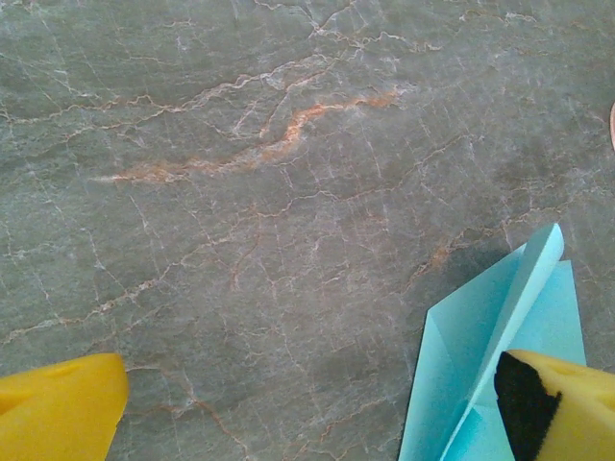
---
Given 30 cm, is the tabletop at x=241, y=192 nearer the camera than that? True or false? true
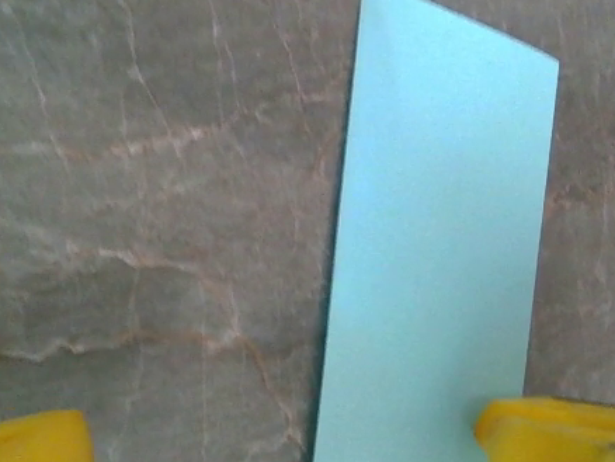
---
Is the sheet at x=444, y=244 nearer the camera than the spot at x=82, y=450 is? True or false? false
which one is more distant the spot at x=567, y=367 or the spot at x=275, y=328 the spot at x=567, y=367
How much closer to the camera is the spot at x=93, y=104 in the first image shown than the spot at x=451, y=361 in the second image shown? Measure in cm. 3.7 cm
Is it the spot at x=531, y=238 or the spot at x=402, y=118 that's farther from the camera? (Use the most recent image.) the spot at x=531, y=238
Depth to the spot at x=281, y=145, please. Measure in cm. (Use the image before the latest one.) around 19.7 cm
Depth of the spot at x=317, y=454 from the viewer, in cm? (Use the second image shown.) around 16.7 cm
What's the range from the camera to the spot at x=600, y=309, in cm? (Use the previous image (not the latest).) around 27.8 cm
